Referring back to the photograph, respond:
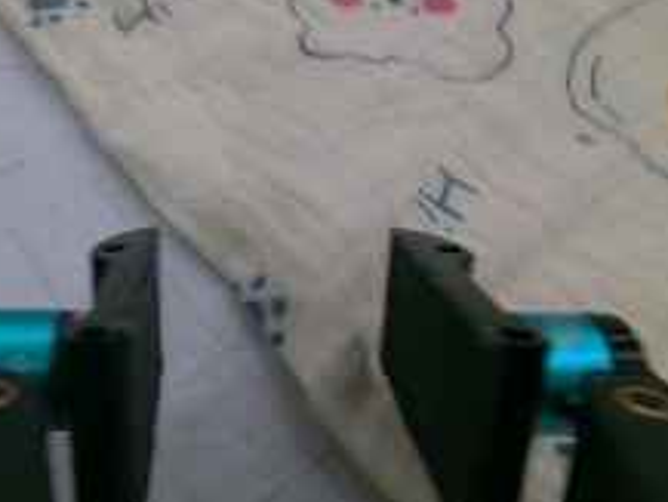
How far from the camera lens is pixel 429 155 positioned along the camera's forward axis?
149 mm

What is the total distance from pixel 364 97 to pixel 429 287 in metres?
0.08

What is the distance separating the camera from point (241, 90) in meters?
0.15

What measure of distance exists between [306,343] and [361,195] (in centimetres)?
3.6

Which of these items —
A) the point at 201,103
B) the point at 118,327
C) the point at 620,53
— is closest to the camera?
the point at 118,327

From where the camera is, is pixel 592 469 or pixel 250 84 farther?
pixel 250 84

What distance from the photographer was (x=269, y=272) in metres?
0.13

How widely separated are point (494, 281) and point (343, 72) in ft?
0.20

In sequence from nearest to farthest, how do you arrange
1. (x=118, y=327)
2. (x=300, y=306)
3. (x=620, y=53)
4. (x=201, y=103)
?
1. (x=118, y=327)
2. (x=300, y=306)
3. (x=201, y=103)
4. (x=620, y=53)

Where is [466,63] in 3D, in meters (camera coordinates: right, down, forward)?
(0.030, -0.044, 0.166)

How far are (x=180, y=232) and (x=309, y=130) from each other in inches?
1.51

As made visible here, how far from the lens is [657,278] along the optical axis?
0.14m

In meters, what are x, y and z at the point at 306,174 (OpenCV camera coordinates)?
(-0.006, -0.016, 0.142)

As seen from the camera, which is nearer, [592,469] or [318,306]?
[592,469]

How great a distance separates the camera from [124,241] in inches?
3.66

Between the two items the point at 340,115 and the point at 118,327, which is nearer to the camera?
the point at 118,327

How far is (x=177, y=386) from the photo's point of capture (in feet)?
0.37

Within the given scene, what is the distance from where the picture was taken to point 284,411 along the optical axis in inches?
4.47

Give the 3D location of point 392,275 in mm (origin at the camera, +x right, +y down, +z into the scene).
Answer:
(8, 4, 101)

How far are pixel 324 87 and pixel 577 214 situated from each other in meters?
0.06

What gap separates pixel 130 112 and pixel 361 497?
9.5 cm

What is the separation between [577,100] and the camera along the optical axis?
0.533ft

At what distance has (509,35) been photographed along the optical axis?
17.3 cm
